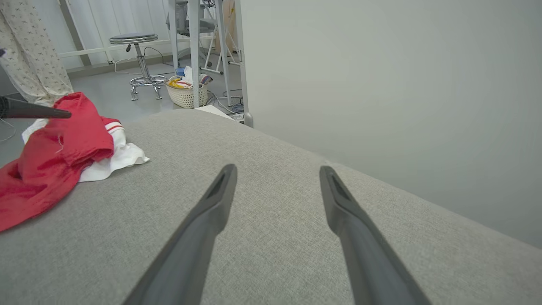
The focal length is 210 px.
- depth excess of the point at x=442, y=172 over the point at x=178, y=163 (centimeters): 9.9
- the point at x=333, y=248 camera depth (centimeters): 19.5
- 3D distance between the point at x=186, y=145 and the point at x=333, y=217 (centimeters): 32.5
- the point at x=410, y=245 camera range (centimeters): 19.9
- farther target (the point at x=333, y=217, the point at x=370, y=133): point at x=370, y=133
